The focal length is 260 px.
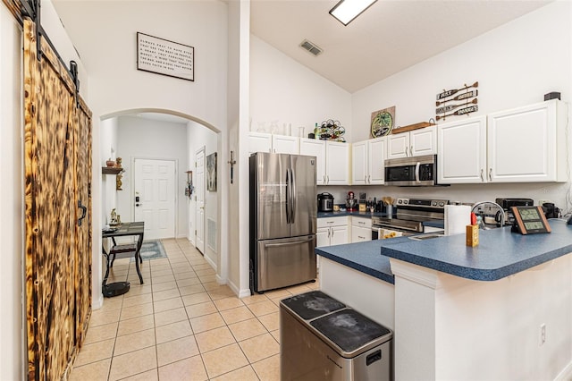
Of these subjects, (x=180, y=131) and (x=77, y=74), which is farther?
(x=180, y=131)

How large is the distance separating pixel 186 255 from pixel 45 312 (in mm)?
4121

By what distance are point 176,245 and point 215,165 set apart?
3027mm

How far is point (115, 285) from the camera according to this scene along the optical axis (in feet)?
11.2

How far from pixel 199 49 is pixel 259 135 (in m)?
1.41

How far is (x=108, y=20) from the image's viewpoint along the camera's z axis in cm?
298

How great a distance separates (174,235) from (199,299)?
164 inches

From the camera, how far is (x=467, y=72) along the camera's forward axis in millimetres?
3299

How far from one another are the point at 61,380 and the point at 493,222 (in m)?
4.00

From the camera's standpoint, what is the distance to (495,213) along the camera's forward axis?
292 cm

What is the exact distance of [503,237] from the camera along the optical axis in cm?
143

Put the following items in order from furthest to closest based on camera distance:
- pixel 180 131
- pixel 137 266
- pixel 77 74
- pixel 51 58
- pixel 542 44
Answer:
1. pixel 180 131
2. pixel 137 266
3. pixel 542 44
4. pixel 77 74
5. pixel 51 58

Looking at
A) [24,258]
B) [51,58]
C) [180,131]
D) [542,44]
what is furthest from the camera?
[180,131]

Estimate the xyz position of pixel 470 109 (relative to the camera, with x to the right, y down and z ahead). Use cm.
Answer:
(235, -103, 327)

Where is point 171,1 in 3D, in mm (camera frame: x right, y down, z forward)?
(-1473, -2424, 3291)

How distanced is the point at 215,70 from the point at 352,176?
280 centimetres

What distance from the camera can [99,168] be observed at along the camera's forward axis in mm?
2969

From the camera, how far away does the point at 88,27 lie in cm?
287

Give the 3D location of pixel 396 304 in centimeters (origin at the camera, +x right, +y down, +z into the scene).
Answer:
(48, 50, 113)

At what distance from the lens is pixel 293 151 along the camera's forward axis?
402 centimetres

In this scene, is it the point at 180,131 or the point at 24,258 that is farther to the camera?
the point at 180,131

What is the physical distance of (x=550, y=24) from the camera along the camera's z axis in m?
2.62
